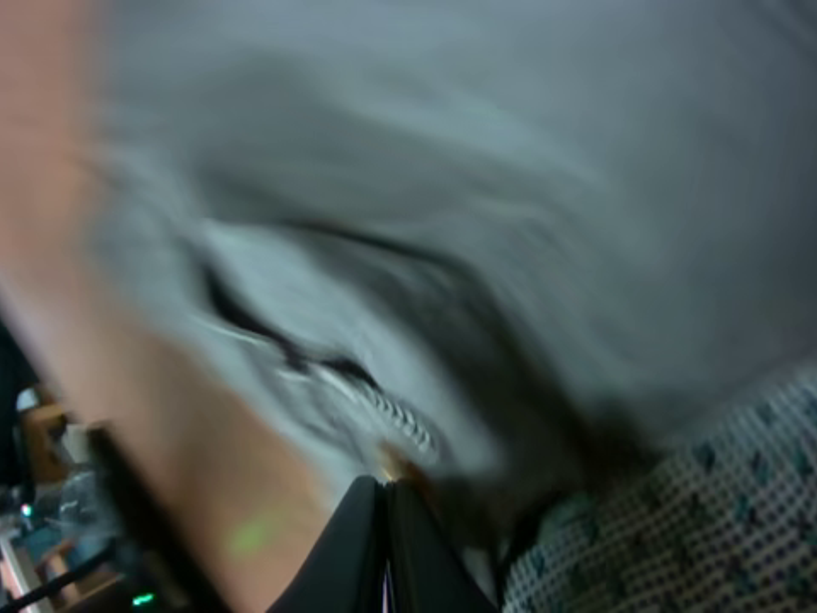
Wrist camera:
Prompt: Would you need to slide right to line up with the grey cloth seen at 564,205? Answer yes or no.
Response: yes

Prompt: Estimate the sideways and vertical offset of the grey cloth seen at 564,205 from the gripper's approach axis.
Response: 44 millimetres right; 37 millimetres up

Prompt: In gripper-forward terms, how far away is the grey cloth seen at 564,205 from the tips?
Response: 62 millimetres

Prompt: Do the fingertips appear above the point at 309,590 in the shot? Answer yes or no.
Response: yes

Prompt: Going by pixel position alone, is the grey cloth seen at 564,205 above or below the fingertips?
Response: above

